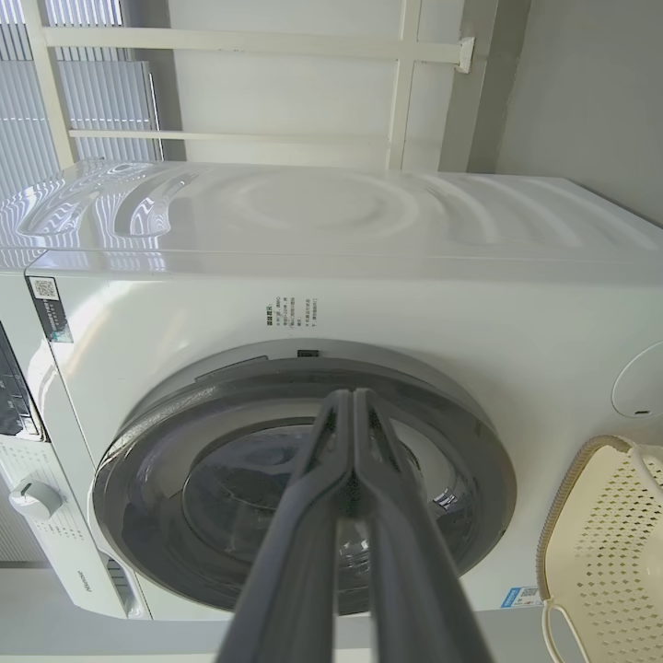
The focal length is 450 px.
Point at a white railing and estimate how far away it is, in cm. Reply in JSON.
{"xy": [401, 49], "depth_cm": 95.4}
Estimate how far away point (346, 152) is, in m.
1.09
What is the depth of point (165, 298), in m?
0.37
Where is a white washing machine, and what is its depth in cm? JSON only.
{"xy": [157, 305], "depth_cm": 37.2}
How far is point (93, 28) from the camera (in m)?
0.85
